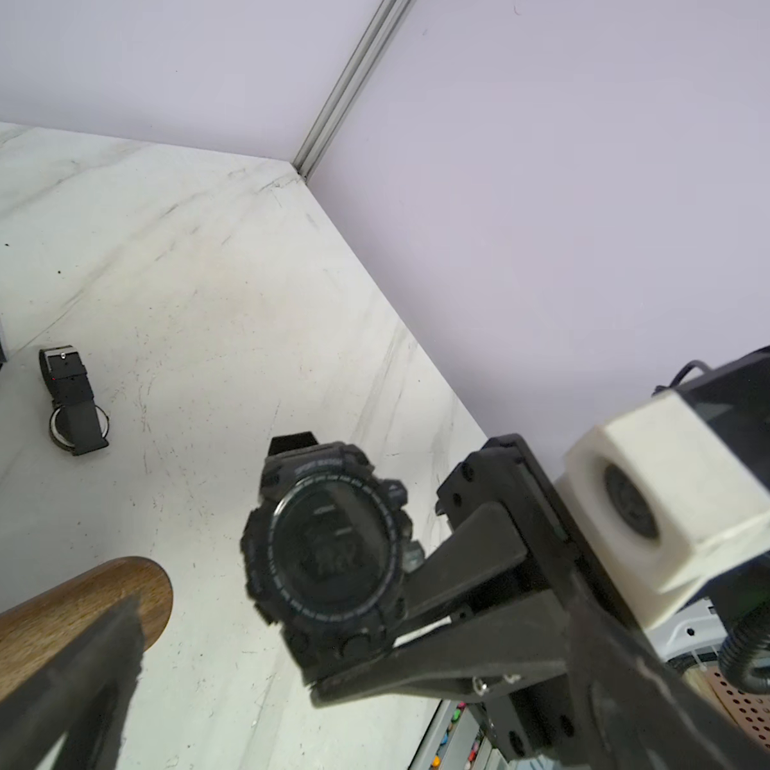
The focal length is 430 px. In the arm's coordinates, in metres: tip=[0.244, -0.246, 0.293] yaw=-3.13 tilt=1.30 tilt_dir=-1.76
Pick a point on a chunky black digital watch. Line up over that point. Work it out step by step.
Chunky black digital watch: pixel (329, 539)
Spot straight below the gripper: (88, 751)
Offset right in the image ≈ 0.005 m
Offset up in the image ≈ 0.028 m
Image right, in the arm's axes = (cos(yaw), sin(yaw)) = (cos(-3.13), sin(-3.13)) = (-1.000, -0.012)
Image up, in the arm's axes = (-sin(yaw), cos(yaw)) = (0.012, -1.000)
Move = offset right · image right + offset up · image up = 0.005 · (-1.000, -0.012) + 0.028 · (0.012, -1.000) = (-0.005, -0.028) m
Goal = tip + move = (0.244, -0.246) + (-0.005, -0.028) = (0.239, -0.274) m
Length of the move = √((-0.005)² + (-0.028)²) = 0.028 m
Lined up already (within 0.02 m)? 0.028 ≥ 0.02, so no
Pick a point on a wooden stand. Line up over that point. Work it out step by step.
Wooden stand: pixel (6, 652)
Spot straight below the gripper: (88, 751)
Offset right in the image ≈ -0.062 m
Offset up in the image ≈ 0.024 m
Image right, in the arm's axes = (cos(yaw), sin(yaw)) = (cos(-3.13), sin(-3.13)) = (-1.000, -0.012)
Image up, in the arm's axes = (-sin(yaw), cos(yaw)) = (0.012, -1.000)
Move = offset right · image right + offset up · image up = -0.062 · (-1.000, -0.012) + 0.024 · (0.012, -1.000) = (0.062, -0.023) m
Goal = tip + move = (0.244, -0.246) + (0.062, -0.023) = (0.306, -0.269) m
Length of the move = √(0.062² + (-0.023)²) = 0.066 m
Lined up already (within 0.02 m)? 0.066 ≥ 0.02, so no
